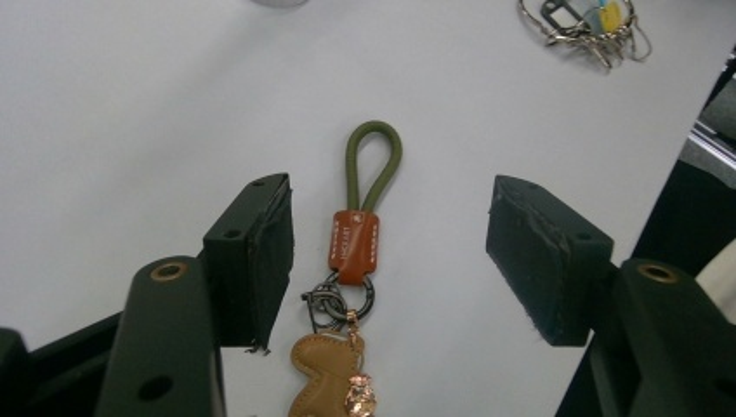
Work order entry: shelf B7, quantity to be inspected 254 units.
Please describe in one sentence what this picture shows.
A keychain with a green cord loop, a brown leather piece and a tan charm lies on a white surface between two dark gripper jaws, with a metal ring of small items near the top right.
What's the camera's distance to the point at (488, 185)?
about 0.242 m
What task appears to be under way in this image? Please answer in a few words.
Picking up a keychain
What is the direct line distance between the green-looped brown leather keychain at (356, 252) and the point at (56, 125)?
about 0.187 m
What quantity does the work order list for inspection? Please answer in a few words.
254 units
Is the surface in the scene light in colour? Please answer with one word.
Yes
Are the camera and the point at (335, 89) separated by more than 0.1 m?
yes
Is the green-looped brown leather keychain at (356, 252) less than 0.1 m away from where the picture was taken?
no
